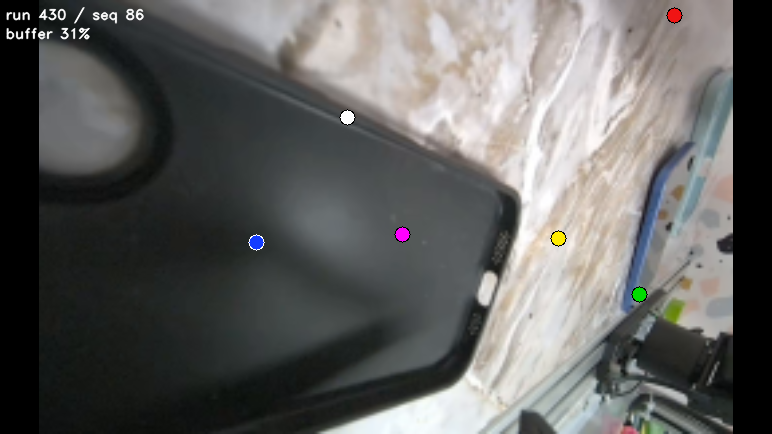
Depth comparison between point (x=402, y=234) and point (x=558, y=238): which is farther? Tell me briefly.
Looks like point (x=558, y=238).

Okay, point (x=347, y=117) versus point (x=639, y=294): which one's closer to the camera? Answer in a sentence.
It looks like point (x=347, y=117) is nearer.

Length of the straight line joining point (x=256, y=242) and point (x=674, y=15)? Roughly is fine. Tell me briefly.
Around 25 cm.

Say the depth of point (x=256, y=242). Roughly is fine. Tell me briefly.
Maybe 7 cm.

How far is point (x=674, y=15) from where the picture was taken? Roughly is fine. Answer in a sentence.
Point (x=674, y=15) sits about 18 cm away.

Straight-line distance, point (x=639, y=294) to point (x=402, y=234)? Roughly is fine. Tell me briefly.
Best guess: 34 cm.

